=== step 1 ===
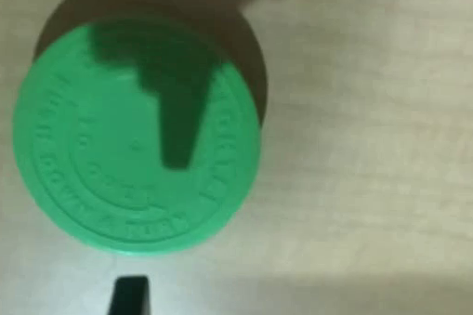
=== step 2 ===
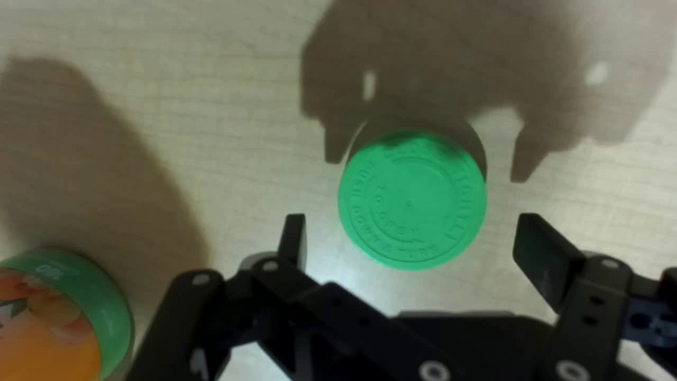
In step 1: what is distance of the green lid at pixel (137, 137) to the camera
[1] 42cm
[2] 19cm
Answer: [2]
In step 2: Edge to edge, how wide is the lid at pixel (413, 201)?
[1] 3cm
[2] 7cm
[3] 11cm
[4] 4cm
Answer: [2]
